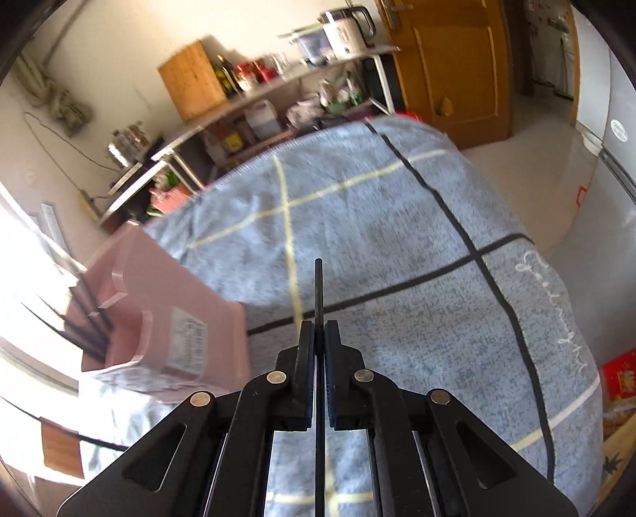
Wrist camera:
| est. distance the surface at (270, 347) to the surface at (357, 280) | 96 mm |
| distance from camera to the surface at (472, 166) | 239 mm |
| viewer distance to the surface at (357, 280) | 209 mm |
